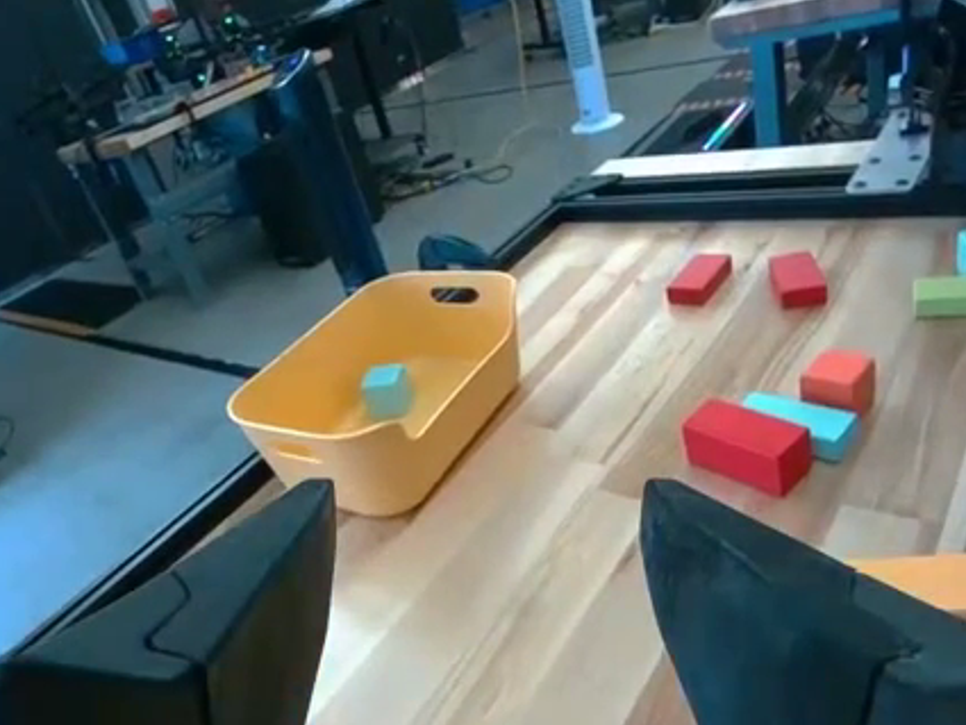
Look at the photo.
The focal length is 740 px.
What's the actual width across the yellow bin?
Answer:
roughly 21.6 centimetres
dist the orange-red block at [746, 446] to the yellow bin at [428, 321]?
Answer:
About 28.9 centimetres, straight-line.
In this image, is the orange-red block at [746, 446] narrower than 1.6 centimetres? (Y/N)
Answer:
N
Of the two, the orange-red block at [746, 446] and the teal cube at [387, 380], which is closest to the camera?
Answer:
The orange-red block is closer to the camera.
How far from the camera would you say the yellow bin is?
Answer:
Depth: 60.8 centimetres.
